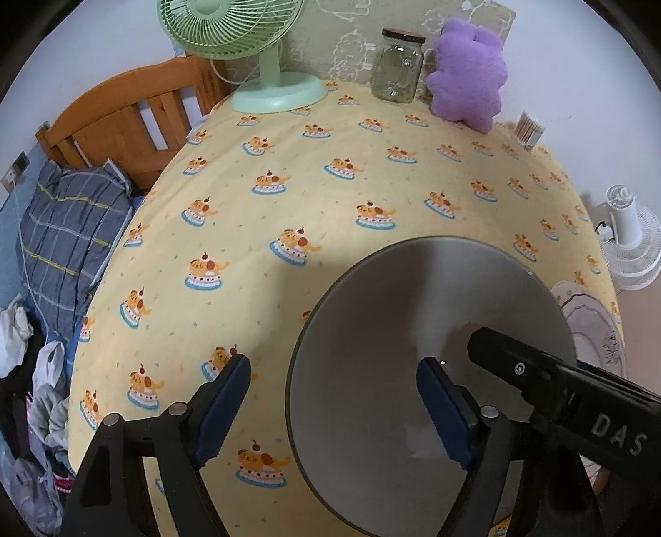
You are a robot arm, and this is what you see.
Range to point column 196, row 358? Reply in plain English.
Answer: Maybe 0.168 meters.
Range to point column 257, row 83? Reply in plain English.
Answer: Maybe 0.359 meters.
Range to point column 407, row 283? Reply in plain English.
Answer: Maybe 0.113 meters.
